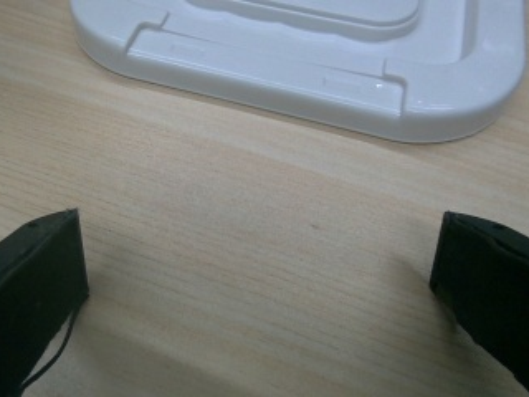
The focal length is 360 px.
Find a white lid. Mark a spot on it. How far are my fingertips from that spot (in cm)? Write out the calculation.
Where the fingertips would meet: at (254, 219), depth ≈ 11.2 cm
White lid: at (306, 62), depth ≈ 12.2 cm
Forward = object depth - fingertip depth = 12.2 - 11.2 = 1.0 cm
Right of the fingertips ≈ 1.9 cm
Down from the fingertips ≈ -5.3 cm
Total distance = √(forward² + right² + down²) = √(1.0² + 1.9² + (-5.3)²) = 5.7 cm
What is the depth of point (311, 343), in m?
0.090
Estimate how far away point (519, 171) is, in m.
0.113
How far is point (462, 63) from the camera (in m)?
0.118
